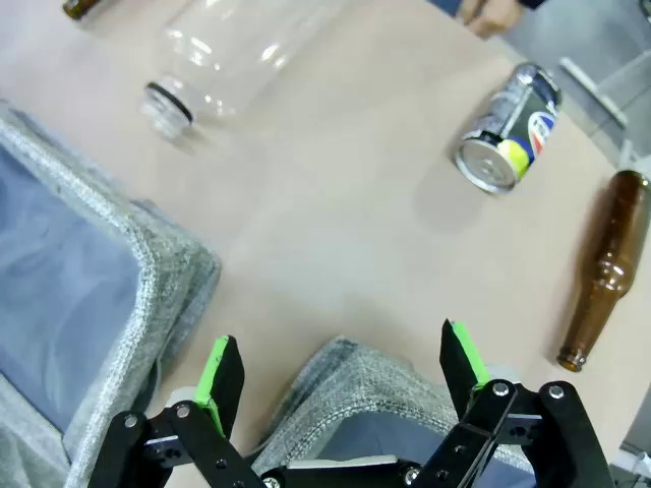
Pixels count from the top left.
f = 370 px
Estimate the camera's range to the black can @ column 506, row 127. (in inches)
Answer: 9.4 in.
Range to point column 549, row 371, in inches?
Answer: 10.1 in.
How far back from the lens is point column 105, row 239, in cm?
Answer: 21.8 cm.
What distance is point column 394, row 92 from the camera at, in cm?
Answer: 25.9 cm.
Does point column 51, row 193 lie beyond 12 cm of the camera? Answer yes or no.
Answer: Yes.
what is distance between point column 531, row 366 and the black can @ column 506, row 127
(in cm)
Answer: 18.5 cm.
